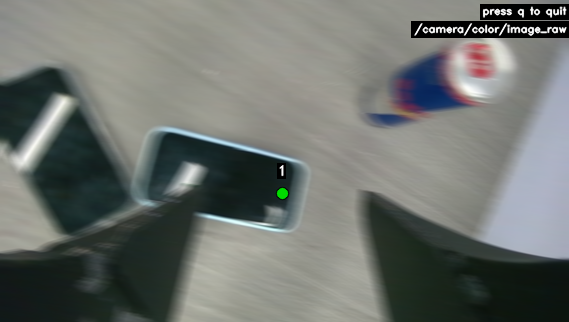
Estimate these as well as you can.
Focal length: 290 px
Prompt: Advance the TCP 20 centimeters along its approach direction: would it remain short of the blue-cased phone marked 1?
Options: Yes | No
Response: No

